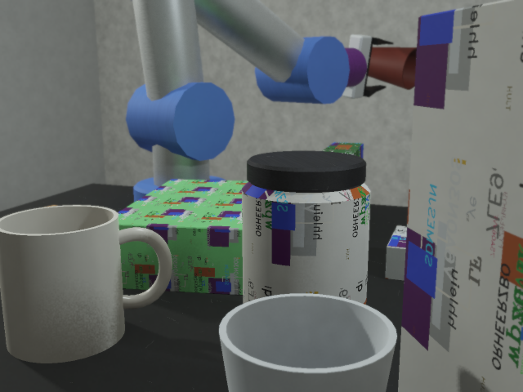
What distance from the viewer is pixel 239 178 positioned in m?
3.40

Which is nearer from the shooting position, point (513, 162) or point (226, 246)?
point (513, 162)

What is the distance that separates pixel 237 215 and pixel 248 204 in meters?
0.16

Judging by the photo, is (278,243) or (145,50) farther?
(145,50)

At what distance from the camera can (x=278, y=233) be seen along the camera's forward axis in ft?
1.12

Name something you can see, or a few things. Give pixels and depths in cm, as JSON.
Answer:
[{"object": "mug", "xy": [69, 281], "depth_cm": 36.5}]

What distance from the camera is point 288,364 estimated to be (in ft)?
0.90

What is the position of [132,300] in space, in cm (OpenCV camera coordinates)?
(-9.4, 7.7, 41.5)

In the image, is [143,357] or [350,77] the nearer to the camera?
[143,357]

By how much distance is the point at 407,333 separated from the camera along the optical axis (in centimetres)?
28.4

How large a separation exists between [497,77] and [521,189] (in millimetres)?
41

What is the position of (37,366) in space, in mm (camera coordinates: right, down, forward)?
(-145, 111, 369)

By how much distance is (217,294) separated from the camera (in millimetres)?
487

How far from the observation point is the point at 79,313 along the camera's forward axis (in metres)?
0.37

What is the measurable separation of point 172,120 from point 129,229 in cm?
31.6

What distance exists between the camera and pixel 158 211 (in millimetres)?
532

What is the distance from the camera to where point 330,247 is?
13.37 inches

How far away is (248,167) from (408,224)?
0.395ft
